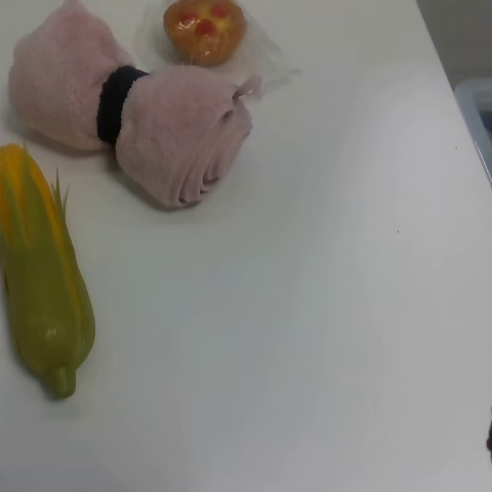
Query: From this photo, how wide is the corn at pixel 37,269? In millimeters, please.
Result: 46mm
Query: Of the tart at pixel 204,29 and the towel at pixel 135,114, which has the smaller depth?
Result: the towel
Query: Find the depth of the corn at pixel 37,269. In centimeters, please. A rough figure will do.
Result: 39cm
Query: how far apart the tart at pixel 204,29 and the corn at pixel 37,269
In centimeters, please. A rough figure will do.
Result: 27cm
